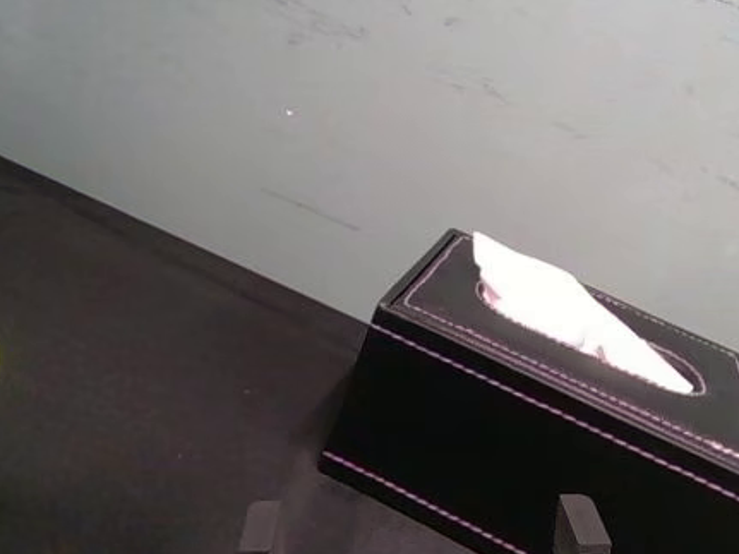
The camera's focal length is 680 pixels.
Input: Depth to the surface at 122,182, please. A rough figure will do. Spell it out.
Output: eight hundred three millimetres
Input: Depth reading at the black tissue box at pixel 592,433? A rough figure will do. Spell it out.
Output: two hundred sixty-two millimetres
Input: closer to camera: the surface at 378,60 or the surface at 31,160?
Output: the surface at 378,60
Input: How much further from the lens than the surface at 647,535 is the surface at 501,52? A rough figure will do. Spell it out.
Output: three hundred forty-six millimetres
